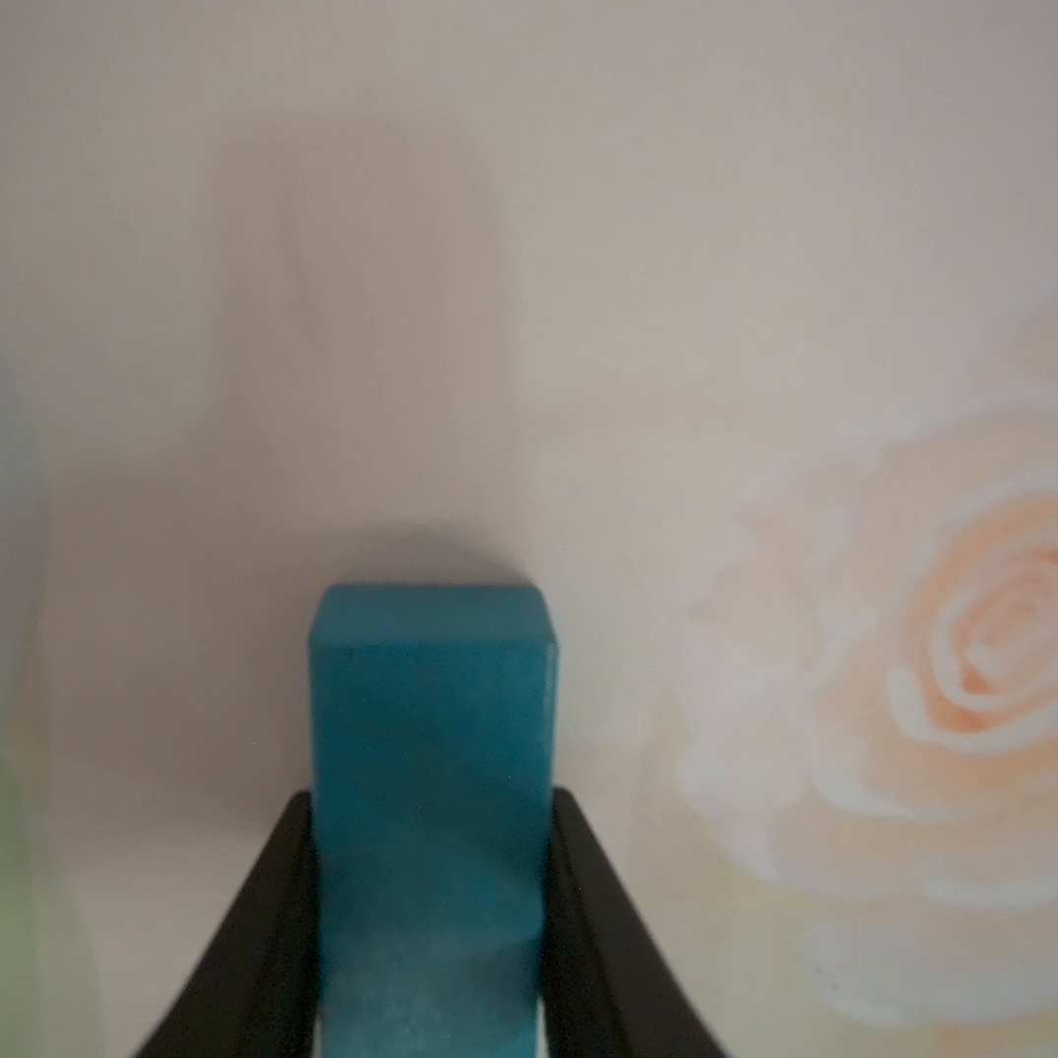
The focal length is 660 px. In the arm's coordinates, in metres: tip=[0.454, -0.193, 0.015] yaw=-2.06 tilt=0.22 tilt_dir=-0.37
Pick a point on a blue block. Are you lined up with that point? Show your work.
Blue block: at (433, 661)
Going straight down, the gripper lands at: (438, 831)
Error right in the image ~ 0.000 m
Error up in the image ~ 0.032 m
Image right, in the arm's axes = (cos(yaw), sin(yaw)) = (cos(-2.06), sin(-2.06)) = (-0.470, -0.883)
Image up, in the arm's axes = (-sin(yaw), cos(yaw)) = (0.883, -0.470)
Move = error right * image right + error up * image up = 0.000 * (-0.470, -0.883) + 0.032 * (0.883, -0.470) = (0.028, -0.015) m
Goal = tip + move = (0.454, -0.193) + (0.028, -0.015) = (0.482, -0.208) m
Length of the move = sqrt(0.028**2 + (-0.015)**2) = 0.032 m
Lined up (within 0.02 m)? 0.032 >= 0.02, so no
